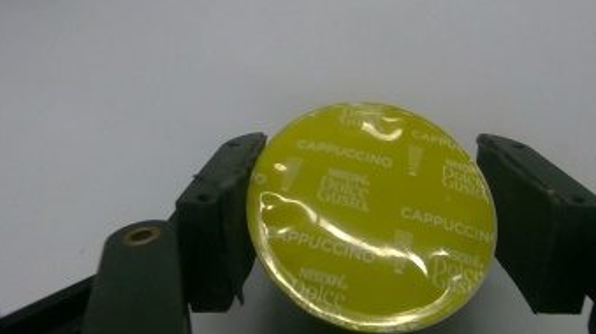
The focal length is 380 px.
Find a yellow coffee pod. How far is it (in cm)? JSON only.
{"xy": [373, 217], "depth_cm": 6.7}
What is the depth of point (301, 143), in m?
0.07
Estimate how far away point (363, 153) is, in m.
0.07
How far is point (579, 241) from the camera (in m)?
0.07
